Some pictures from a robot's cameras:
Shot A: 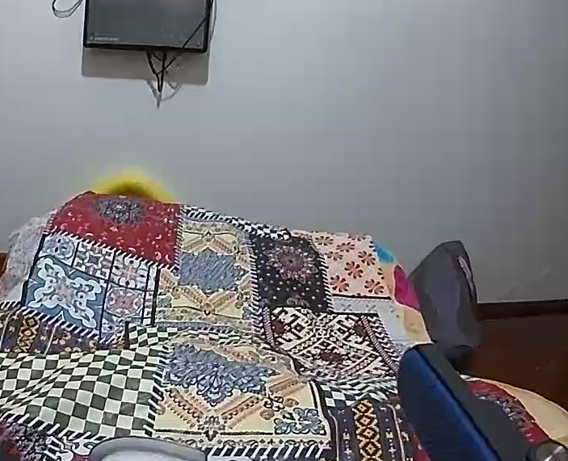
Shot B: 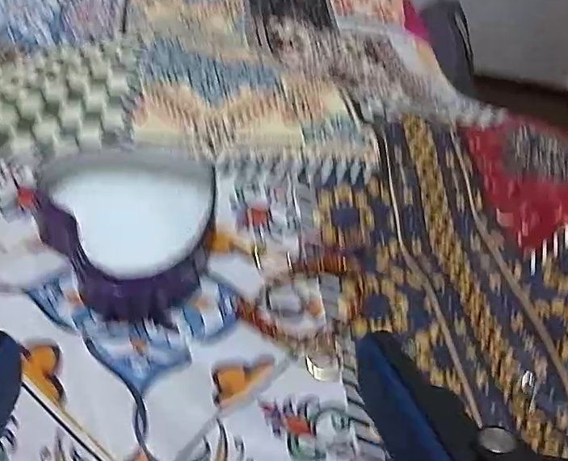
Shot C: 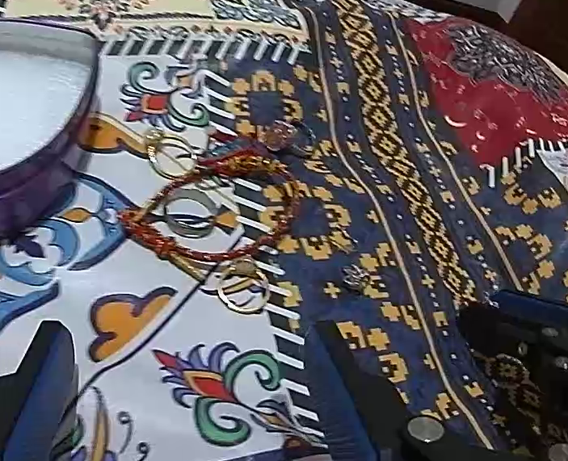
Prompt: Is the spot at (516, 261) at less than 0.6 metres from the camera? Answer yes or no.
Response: Yes

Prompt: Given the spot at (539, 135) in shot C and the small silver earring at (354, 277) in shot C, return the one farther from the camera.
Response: spot at (539, 135) in shot C

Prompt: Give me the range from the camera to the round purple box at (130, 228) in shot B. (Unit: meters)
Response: 0.25

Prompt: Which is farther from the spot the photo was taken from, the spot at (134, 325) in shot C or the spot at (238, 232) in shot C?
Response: spot at (238, 232) in shot C

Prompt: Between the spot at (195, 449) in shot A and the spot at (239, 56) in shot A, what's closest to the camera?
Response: spot at (195, 449) in shot A

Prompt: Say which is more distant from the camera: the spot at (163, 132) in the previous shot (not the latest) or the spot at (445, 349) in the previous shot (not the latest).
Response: spot at (163, 132) in the previous shot (not the latest)

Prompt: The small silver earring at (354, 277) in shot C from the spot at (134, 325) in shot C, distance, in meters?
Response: 0.09

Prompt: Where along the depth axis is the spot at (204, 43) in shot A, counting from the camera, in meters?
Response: 1.46

